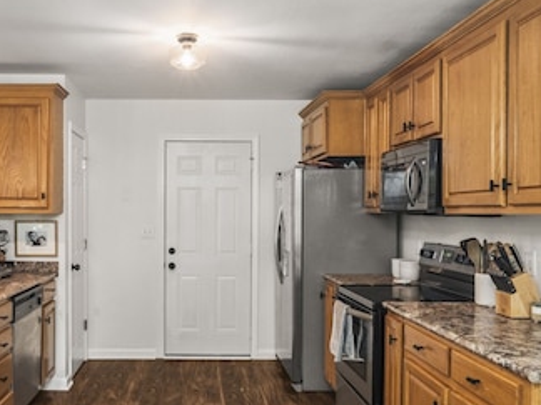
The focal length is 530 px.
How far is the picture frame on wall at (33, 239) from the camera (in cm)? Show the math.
Endpoints: (14, 239), (57, 239)
Real span: about 32.9 cm
Apparent span = 57 - 14 = 43 px
Depth = focal length * real span / apparent span = 530 * 32.9 / 43 = 405.5 cm
